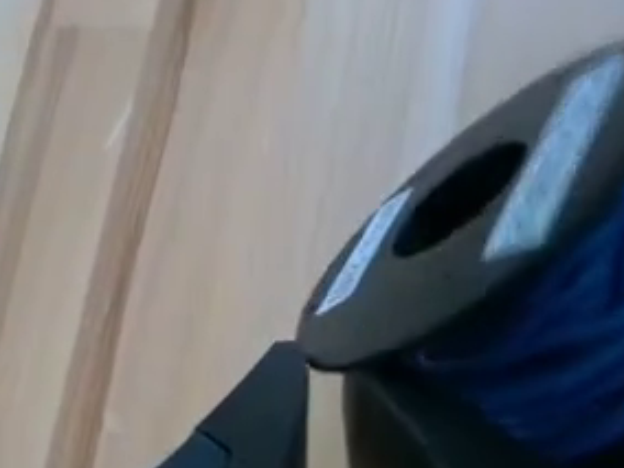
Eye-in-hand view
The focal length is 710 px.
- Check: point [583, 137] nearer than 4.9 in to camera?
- yes
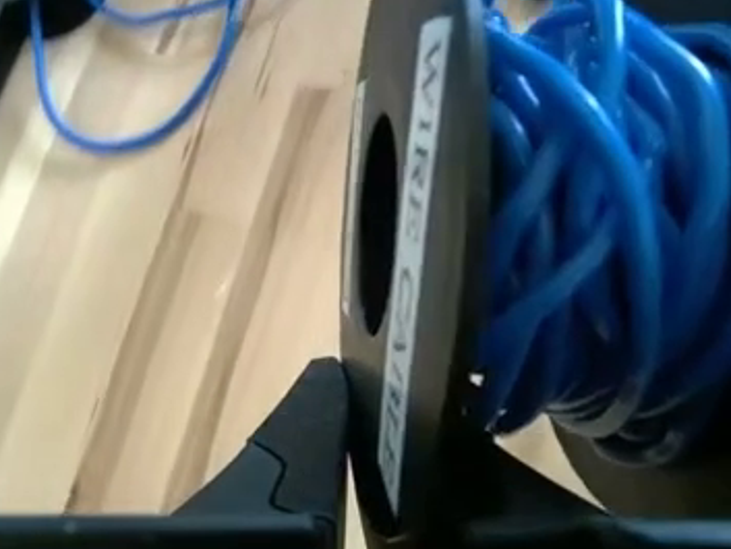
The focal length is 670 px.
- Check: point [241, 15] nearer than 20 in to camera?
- yes
